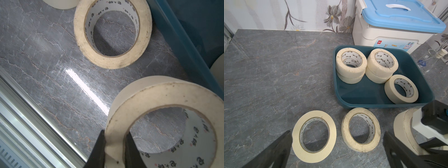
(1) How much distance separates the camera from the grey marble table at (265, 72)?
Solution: Approximately 358 millimeters.
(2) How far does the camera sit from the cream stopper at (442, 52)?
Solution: Approximately 392 millimeters.
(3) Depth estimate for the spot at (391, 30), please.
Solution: Approximately 350 millimeters.
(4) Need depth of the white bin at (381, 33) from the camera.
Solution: Approximately 357 millimeters.
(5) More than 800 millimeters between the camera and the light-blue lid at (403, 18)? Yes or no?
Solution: No.
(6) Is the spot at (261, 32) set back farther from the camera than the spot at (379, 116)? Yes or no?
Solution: Yes.
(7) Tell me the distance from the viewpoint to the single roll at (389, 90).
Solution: Approximately 361 millimeters.
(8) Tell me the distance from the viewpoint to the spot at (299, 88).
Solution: Approximately 346 millimeters.
